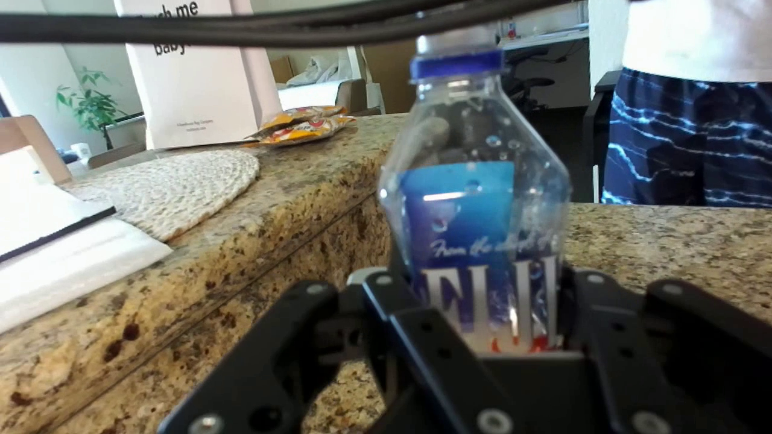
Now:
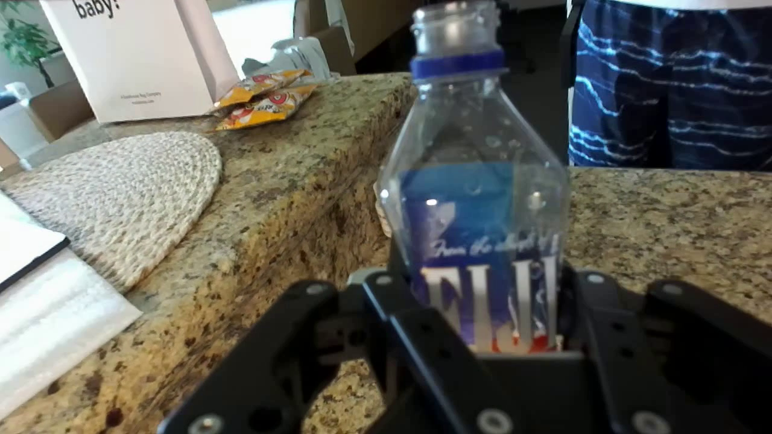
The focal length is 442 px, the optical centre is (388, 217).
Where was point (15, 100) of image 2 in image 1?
[77, 158]
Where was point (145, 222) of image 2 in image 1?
[184, 202]
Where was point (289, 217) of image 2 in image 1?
[315, 202]
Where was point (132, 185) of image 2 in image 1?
[177, 181]
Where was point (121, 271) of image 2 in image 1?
[157, 230]
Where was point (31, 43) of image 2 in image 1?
[101, 110]
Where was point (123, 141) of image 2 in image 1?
[173, 158]
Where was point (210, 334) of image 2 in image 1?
[229, 284]
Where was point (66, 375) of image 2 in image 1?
[95, 294]
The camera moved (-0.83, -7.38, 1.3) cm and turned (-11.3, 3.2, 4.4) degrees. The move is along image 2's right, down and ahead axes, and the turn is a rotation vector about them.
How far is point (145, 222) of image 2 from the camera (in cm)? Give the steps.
In image 1: (184, 202)
Lens distortion: small
Without the rotation = (184, 202) rotated by (11.3, -3.2, -4.4) degrees = (144, 129)
Parallax in y = 129 − 222 = -93 px
Pixels from centre = 129 − 217 = -88 px
Depth = (focal length × move down − pixels from centre × move ahead) ÷ parallax = (442 × (-7.38) − (-88) × 1.3) ÷ (-93) = (-3261.96 − (-114.4)) ÷ (-93) = -3147.56 ÷ (-93) = 33.8 cm
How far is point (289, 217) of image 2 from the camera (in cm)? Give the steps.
In image 1: (315, 202)
Lens distortion: small
Without the rotation = (315, 202) rotated by (11.3, -3.2, -4.4) degrees = (283, 119)
Parallax in y = 119 − 217 = -98 px
Pixels from centre = 119 − 217 = -98 px
Depth = (focal length × move down − pixels from centre × move ahead) ÷ parallax = (442 × (-7.38) − (-98) × 1.3) ÷ (-98) = (-3261.96 − (-127.4)) ÷ (-98) = -3134.56 ÷ (-98) = 32.0 cm
